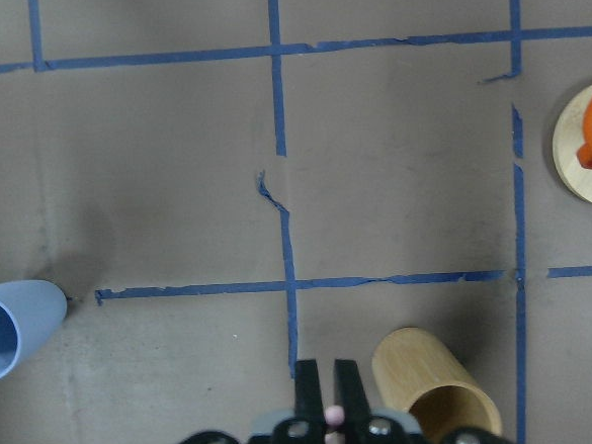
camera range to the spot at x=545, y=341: 0.49 metres.
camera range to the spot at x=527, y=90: 0.46 metres.
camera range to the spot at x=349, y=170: 0.47 metres.
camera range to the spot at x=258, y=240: 0.48 metres.
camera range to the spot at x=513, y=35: 0.45 metres.
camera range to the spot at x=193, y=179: 0.48 metres.
